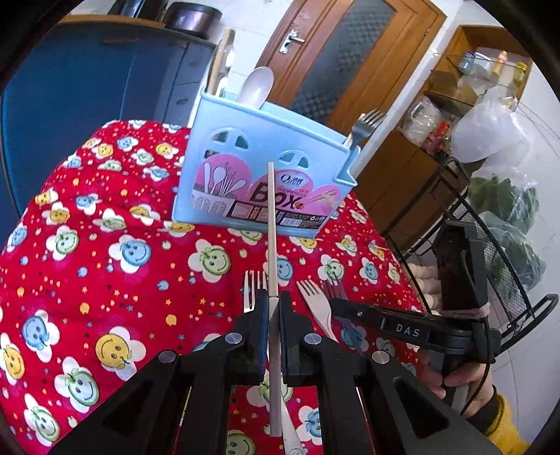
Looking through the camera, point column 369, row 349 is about 20.1 cm away.
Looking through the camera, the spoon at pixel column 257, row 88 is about 17.3 cm away.
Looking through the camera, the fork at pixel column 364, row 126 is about 23.3 cm away.
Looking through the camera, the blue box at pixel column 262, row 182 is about 19.5 cm away.
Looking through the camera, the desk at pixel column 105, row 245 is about 14.6 cm away.
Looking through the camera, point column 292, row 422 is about 12.4 cm away.
